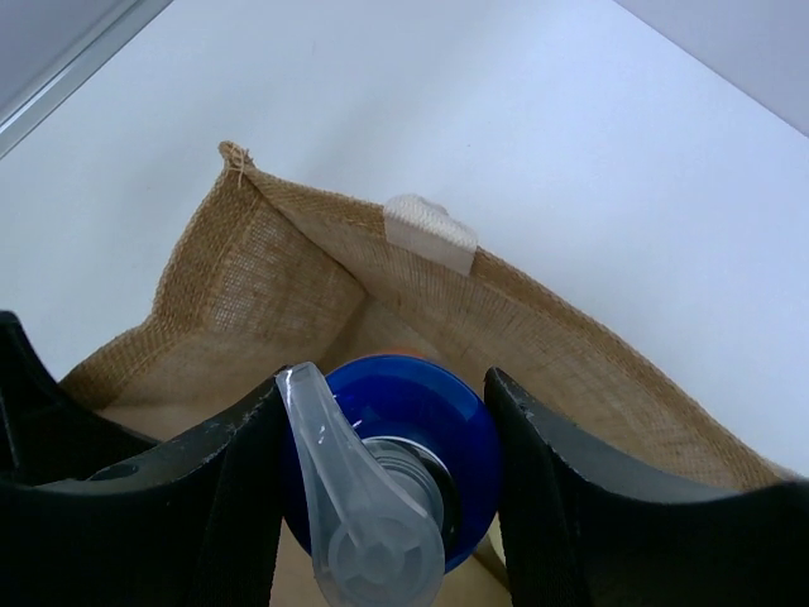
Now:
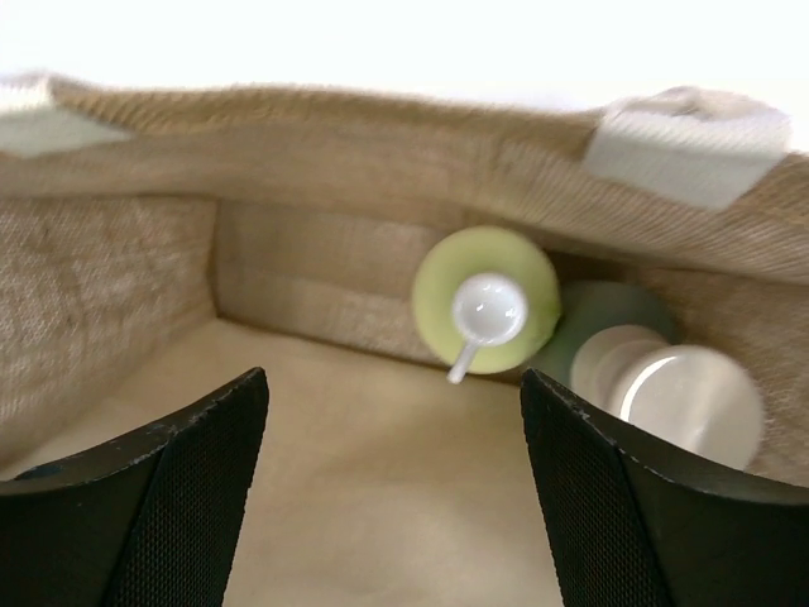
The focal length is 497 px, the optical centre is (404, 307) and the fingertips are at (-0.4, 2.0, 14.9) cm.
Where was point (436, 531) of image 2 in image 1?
out of view
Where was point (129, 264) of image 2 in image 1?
[307, 311]
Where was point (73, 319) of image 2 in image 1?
[268, 333]
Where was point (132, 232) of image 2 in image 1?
[321, 288]
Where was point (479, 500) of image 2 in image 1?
out of view
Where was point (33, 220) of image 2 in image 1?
[299, 253]
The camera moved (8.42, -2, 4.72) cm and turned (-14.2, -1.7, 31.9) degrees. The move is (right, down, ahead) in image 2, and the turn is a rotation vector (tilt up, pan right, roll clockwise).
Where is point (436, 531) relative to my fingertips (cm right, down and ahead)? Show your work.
Same point in image 1: out of view, so can't triangulate
Depth by eye: about 24.8 cm
Right of the camera = (x - centre x) * depth / focal length = (436 - 404) * 24.8 / 497 = 1.6 cm
Down from the camera = (y - centre y) * depth / focal length = (531 - 307) * 24.8 / 497 = 11.2 cm
From the fingertips = (right, down, depth) - fingertips = (1.6, 11.2, 24.8) - (-0.4, 2.0, 14.9) = (2.0, 9.2, 9.9) cm
Would closing now pinch that exact spot? no
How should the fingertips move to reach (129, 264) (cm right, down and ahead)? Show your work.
Same point in image 1: (307, 311)
Lens distortion: small
Without the rotation = (307, 311) rotated by (14.2, 1.7, -31.9) degrees = (303, 240)
Shift in x = 303 - 129 = 174 px
Pixels from centre = 303 - 404 = -101 px
Depth = (focal length * move right - pixels from centre * move ahead) / shift = (497 * 8.42 - (-101) * 4.72) / 174 = (4184.74 - (-476.72)) / 174 = 4661.46 / 174 = 26.8 cm
Right of the camera: about -15.0 cm
Down from the camera: about -2.3 cm
From the fingertips = (right, down, depth) - fingertips = (-15.0, -2.3, 26.8) - (-0.4, 2.0, 14.9) = (-14.6, -4.3, 11.9) cm
Would closing now pinch that exact spot? no
